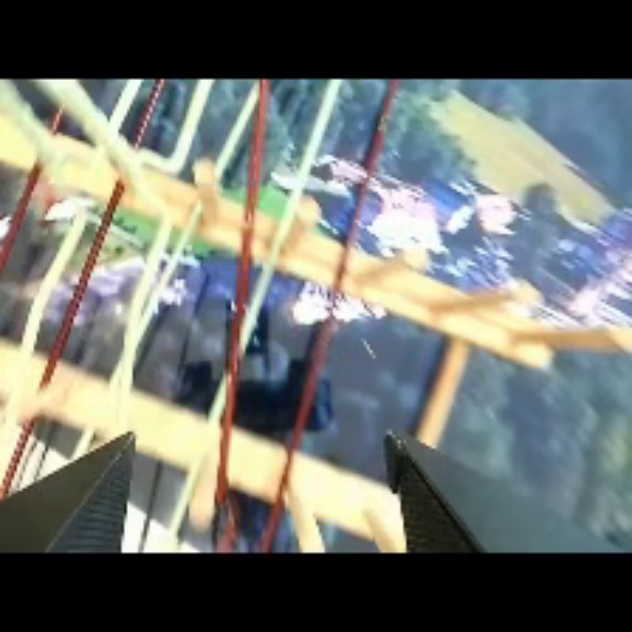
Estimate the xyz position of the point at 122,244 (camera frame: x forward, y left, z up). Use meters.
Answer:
(0.323, 0.081, 0.040)

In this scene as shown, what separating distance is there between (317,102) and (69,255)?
0.141 metres

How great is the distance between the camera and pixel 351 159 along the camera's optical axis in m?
0.334

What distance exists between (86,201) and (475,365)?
0.666 ft

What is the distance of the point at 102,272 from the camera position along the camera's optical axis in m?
0.322

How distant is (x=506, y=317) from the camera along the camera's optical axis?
1.079 feet

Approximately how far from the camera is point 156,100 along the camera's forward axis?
333 millimetres

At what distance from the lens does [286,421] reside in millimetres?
328

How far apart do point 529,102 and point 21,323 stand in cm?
26.8

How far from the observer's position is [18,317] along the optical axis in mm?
317

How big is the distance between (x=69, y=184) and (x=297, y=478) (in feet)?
0.580

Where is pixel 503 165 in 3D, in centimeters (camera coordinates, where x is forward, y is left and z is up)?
(33.6, -10.4, 8.1)

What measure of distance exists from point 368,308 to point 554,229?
10.1 cm

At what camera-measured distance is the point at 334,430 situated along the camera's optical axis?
0.329 metres

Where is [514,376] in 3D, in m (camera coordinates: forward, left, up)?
(0.334, -0.109, -0.024)

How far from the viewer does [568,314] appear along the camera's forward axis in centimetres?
33.7

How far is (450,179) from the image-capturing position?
335 mm

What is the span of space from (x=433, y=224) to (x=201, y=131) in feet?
0.402
